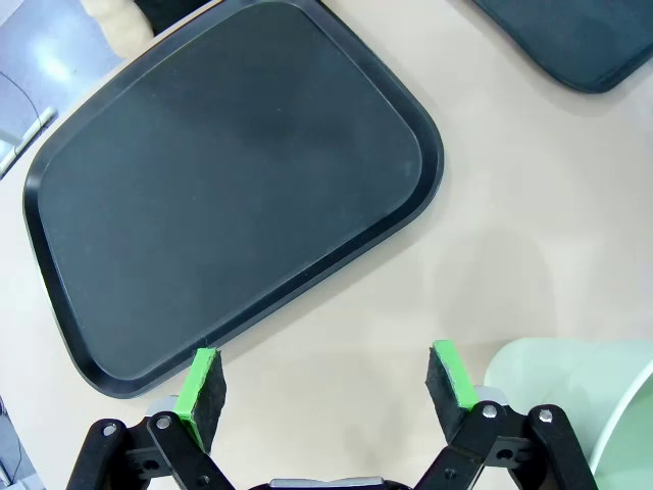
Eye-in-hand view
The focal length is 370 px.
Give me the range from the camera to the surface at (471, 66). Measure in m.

approx. 0.264 m

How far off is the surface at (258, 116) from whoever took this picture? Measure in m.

approx. 0.274 m

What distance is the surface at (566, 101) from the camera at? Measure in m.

approx. 0.252 m

